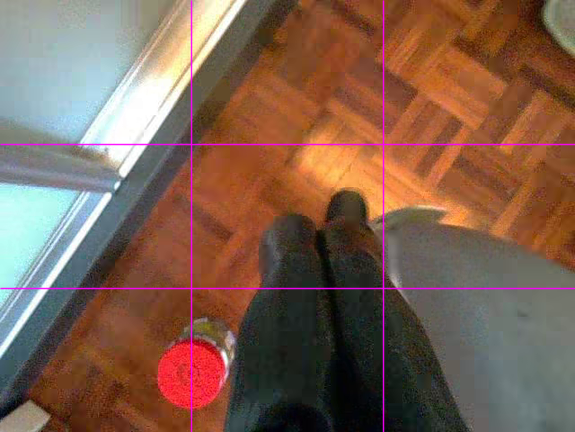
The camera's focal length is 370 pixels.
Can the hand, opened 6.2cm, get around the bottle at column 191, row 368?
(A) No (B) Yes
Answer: A
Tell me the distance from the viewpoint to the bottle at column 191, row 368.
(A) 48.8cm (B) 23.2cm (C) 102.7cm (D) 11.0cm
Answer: A
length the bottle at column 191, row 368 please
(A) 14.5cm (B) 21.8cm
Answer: A
